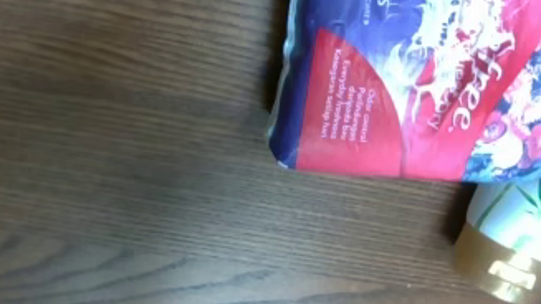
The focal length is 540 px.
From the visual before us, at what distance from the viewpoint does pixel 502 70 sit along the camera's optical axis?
0.738ft

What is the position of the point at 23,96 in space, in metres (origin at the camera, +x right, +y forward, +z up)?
(-0.127, 0.268, 0.029)

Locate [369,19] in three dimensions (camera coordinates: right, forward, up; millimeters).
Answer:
(40, 217, 54)

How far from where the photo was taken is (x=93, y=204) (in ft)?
0.947

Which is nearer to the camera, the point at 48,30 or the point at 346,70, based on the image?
the point at 346,70

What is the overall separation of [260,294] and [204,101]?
11.8 cm

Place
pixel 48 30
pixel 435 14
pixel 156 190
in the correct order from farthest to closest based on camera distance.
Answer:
pixel 156 190, pixel 48 30, pixel 435 14

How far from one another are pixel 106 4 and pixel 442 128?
168 mm

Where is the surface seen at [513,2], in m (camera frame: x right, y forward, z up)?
(0.096, 0.216, 0.060)

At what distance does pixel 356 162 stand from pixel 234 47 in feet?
0.287

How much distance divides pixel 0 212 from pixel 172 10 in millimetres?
144

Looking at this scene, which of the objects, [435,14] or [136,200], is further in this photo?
[136,200]

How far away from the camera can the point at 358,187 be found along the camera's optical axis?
300mm

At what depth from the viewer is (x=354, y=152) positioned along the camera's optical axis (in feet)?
0.769

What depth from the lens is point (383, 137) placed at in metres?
0.232

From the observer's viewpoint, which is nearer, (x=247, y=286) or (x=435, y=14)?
(x=435, y=14)

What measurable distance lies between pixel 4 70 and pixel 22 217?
0.265ft

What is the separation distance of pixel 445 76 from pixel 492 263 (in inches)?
4.41

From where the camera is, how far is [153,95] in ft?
0.901

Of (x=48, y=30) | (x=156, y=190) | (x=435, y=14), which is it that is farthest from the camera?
(x=156, y=190)

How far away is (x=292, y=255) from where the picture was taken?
1.013ft

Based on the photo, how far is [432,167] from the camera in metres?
0.239

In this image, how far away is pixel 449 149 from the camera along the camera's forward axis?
235mm
